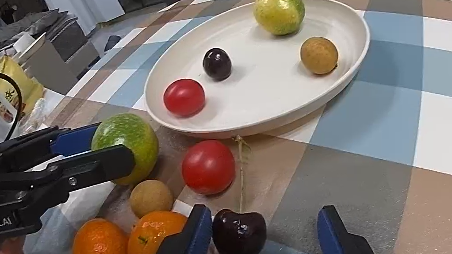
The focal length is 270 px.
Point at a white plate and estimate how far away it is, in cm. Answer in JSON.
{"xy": [269, 90], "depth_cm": 20.4}
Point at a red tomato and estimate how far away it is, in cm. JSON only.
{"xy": [208, 164], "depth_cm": 14.4}
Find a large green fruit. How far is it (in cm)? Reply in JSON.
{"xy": [129, 130], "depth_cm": 15.9}
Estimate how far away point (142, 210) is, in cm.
14.4
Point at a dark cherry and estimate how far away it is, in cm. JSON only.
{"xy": [237, 234], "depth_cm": 11.8}
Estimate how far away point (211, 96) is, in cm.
22.1
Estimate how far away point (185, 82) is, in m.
0.197
